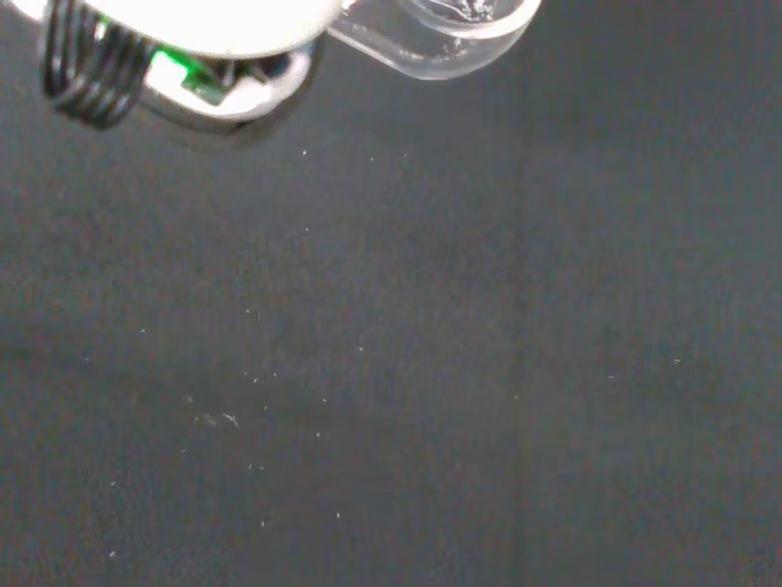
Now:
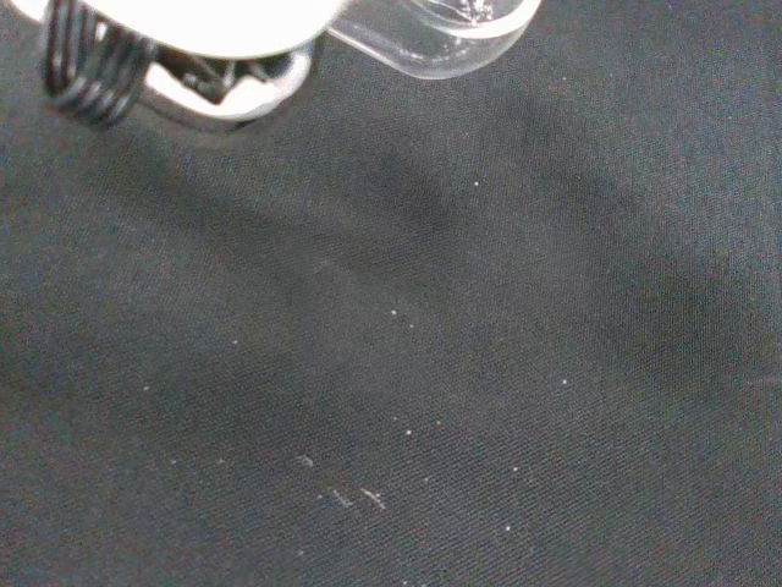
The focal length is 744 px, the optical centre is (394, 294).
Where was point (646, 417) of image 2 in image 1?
[418, 370]
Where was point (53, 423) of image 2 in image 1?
[31, 382]
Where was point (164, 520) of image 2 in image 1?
[100, 436]
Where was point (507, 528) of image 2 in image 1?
[321, 437]
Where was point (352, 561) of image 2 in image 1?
[219, 458]
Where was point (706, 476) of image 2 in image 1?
[456, 404]
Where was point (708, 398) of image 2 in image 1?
[461, 357]
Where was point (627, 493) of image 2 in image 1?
[402, 415]
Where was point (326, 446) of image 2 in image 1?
[203, 392]
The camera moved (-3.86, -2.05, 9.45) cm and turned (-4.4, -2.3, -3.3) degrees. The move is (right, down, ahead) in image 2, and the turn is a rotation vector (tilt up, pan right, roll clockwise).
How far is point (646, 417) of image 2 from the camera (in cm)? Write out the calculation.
In image 1: (418, 370)
Lens distortion: small
Without the rotation = (418, 370) rotated by (4.4, 2.3, 3.3) degrees = (445, 315)
Disparity in x = 445 − 646 = -201 px
Pixels from centre = 445 − 394 = 51 px
Depth = (focal length × move right − pixels from centre × move ahead) / disparity = (744 × (-3.86) − 51 × 9.45) / (-201) = (-2871.84 − 481.95) / (-201) = -3353.79 / (-201) = 16.7 cm
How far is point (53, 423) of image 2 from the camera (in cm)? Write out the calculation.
In image 1: (31, 382)
Lens distortion: small
Without the rotation = (31, 382) rotated by (4.4, 2.3, 3.3) degrees = (66, 304)
Disparity in y = 304 − 423 = -119 px
Pixels from centre = 304 − 294 = 10 px
Depth = (focal length × move down − pixels from centre × move ahead) / disparity = (744 × (-2.05) − 10 × 9.45) / (-119) = (-1525.2 − 94.5) / (-119) = -1619.7 / (-119) = 13.6 cm
